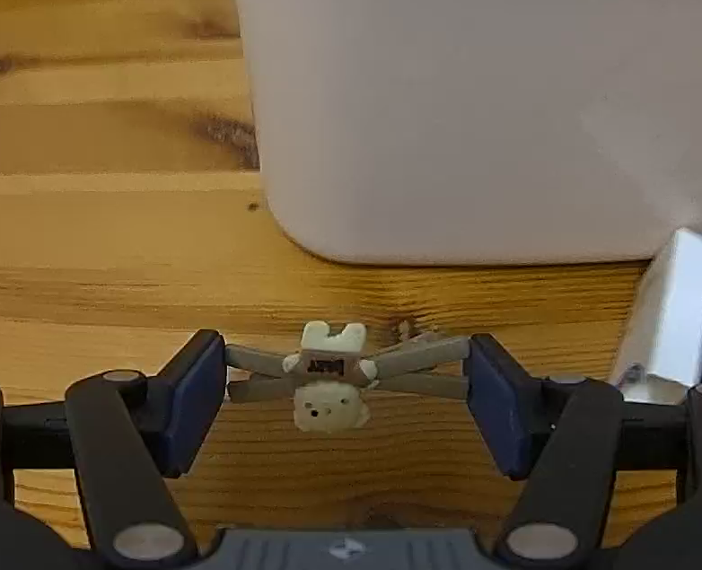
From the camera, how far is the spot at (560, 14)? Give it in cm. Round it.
13 cm
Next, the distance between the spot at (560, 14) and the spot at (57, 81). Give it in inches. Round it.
10 in
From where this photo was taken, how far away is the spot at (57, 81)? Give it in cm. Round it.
29 cm
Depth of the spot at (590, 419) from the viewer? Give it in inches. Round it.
4 in
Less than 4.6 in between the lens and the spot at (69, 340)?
no
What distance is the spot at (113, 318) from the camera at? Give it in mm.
209 mm
